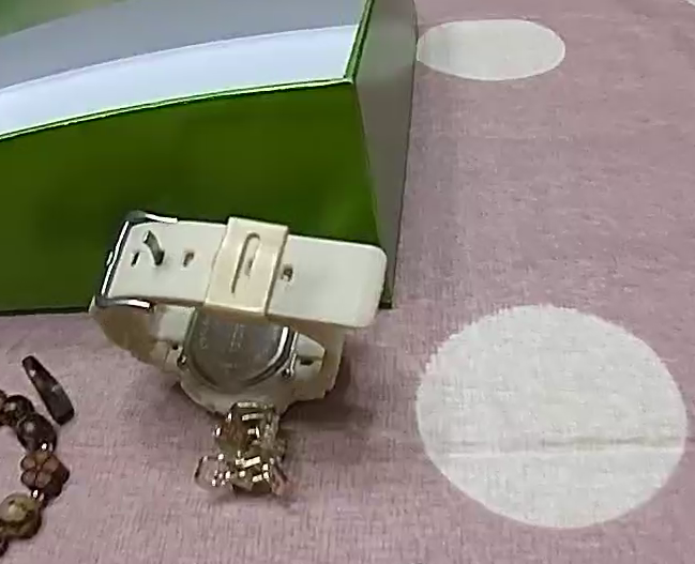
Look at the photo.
<question>If you measured from the camera, would the surface at [660, 507] or the open green box at [103, 195] be closer?</question>
<answer>The surface at [660, 507]</answer>
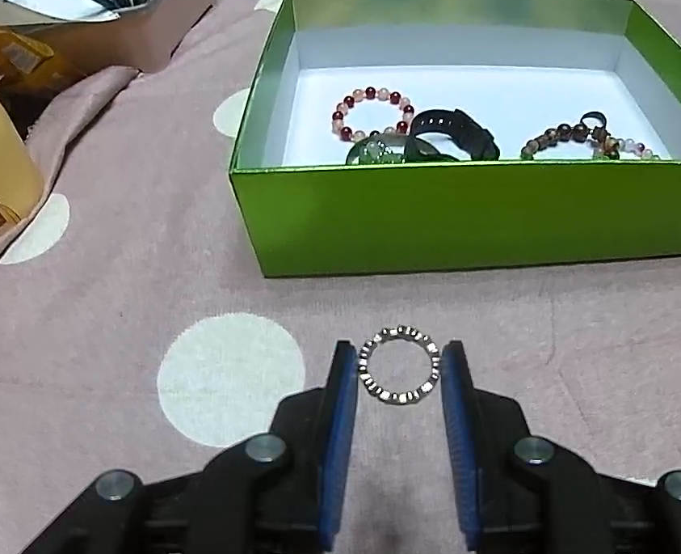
<question>If you measured from the camera, would the open green cardboard box at [502, 218] or the pink polka-dot tablecloth at [90, 299] be closer?</question>
<answer>The open green cardboard box</answer>
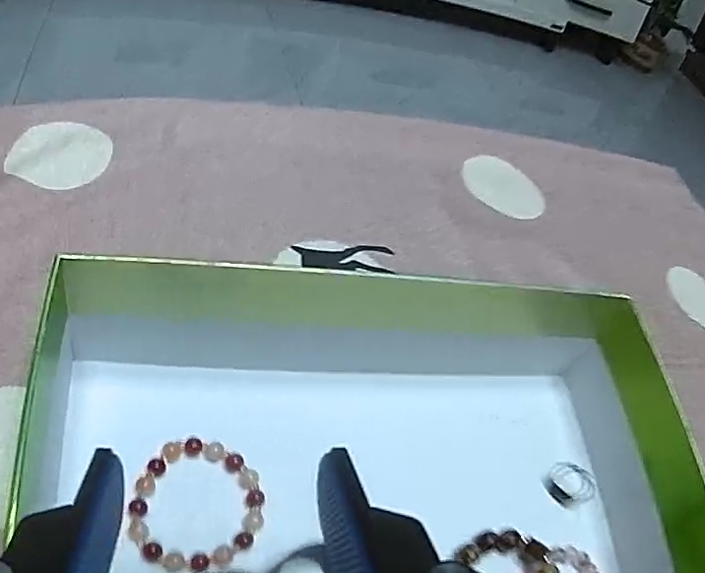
<question>If you measured from the camera, would the surface at [348, 482] or the surface at [337, 265] be closer?</question>
<answer>The surface at [348, 482]</answer>
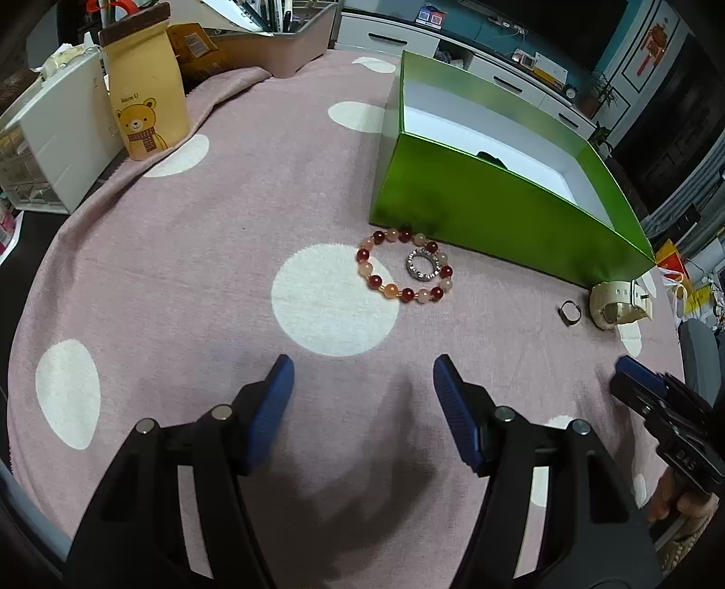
<question>If you measured from the camera, would the surface at [267, 497] or the pink dotted cloth at [204, 253] be closer?</question>
<answer>The surface at [267, 497]</answer>
